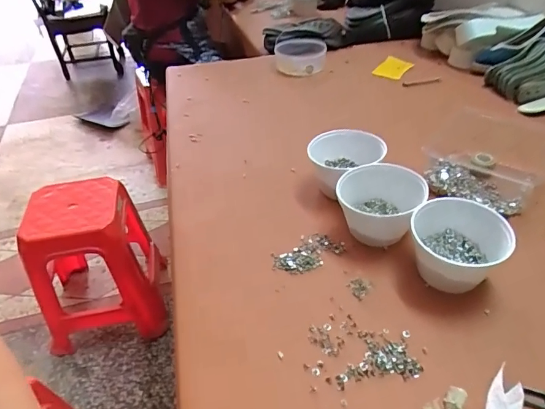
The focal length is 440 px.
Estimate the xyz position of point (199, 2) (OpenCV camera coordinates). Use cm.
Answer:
(-28.1, -77.1, 166.6)

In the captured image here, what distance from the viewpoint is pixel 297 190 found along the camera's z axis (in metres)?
0.803

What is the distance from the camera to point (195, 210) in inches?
32.06

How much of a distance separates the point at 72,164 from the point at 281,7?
1470 millimetres

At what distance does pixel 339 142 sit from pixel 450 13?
24.32 inches

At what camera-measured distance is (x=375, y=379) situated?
511 millimetres

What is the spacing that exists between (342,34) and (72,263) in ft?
4.061

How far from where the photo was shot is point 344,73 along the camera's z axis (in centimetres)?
113.1

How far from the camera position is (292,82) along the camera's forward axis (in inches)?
42.81

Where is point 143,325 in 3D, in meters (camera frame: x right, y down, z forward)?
(-0.427, 0.400, 1.446)

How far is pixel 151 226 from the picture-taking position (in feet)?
6.421

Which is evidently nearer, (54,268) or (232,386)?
(232,386)

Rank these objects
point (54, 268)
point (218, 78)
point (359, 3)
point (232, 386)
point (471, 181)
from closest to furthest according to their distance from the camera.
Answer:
point (232, 386)
point (471, 181)
point (218, 78)
point (359, 3)
point (54, 268)

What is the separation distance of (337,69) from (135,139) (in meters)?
1.574

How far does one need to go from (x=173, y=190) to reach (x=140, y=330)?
0.791 m

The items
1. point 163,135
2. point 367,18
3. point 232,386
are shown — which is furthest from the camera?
point 163,135

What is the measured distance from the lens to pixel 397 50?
1.257 m

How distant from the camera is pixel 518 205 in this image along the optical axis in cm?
71.1

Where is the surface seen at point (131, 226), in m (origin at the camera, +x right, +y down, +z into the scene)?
(-0.527, 0.084, 1.623)

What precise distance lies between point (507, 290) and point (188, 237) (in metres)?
0.520

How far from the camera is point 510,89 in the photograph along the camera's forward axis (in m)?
0.987

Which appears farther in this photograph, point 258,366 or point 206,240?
point 206,240

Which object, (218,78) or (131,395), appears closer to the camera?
(218,78)
